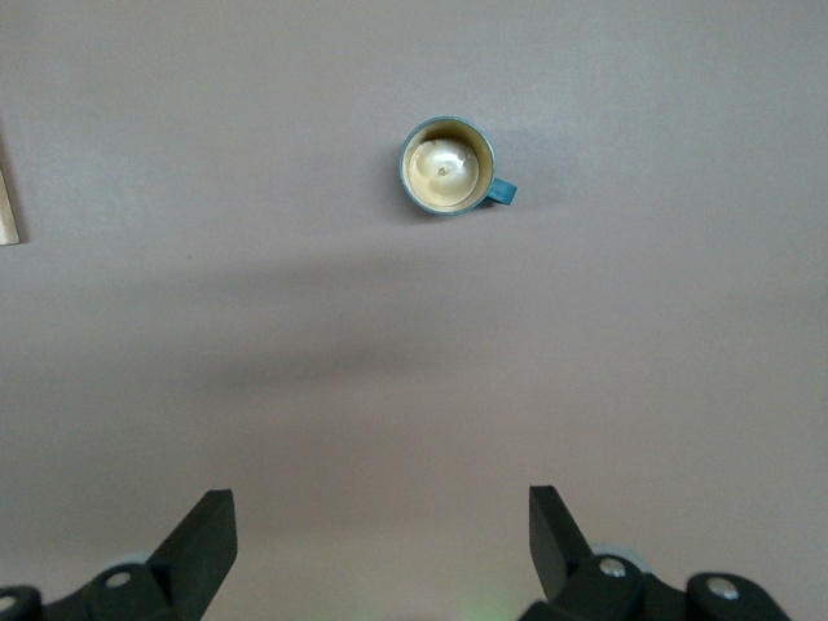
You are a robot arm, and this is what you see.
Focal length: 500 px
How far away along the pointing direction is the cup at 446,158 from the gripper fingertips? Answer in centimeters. 37 centimeters
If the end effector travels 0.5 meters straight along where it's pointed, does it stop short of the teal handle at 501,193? nope
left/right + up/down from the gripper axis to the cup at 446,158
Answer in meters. 0.04 meters right; 0.18 meters up
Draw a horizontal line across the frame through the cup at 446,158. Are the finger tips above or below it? below
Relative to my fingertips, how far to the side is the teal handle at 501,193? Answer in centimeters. 10 centimeters right
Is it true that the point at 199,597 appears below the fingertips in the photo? yep
